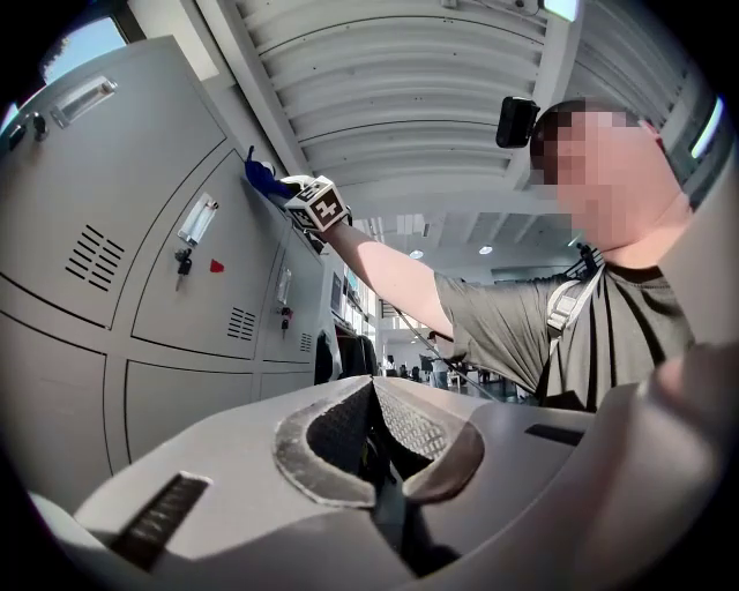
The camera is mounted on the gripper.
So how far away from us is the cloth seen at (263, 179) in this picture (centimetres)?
31.3 cm
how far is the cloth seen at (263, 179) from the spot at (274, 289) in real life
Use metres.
0.275 m
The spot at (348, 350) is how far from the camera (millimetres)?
1388 mm
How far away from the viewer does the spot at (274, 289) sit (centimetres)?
44.0 cm
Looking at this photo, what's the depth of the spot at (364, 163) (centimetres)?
125.8 cm
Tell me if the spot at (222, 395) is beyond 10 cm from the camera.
yes
